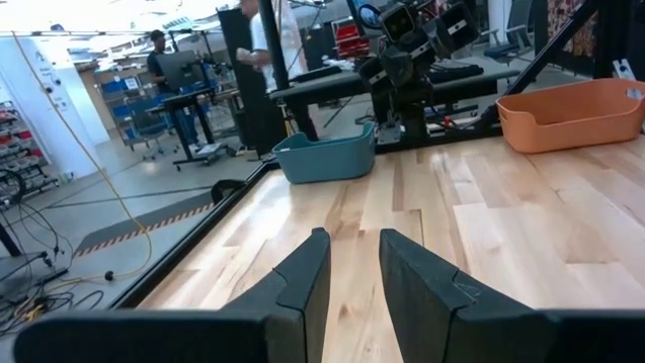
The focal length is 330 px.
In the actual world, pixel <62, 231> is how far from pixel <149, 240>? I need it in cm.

142.4 centimeters.

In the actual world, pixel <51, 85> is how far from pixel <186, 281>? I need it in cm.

576.4 centimeters.

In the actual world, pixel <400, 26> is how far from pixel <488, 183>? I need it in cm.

28.8 centimeters.

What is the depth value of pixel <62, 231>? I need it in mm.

3377 millimeters.

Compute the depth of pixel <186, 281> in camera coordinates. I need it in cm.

44.5 centimeters.

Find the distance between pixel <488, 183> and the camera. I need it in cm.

50.0 centimeters.

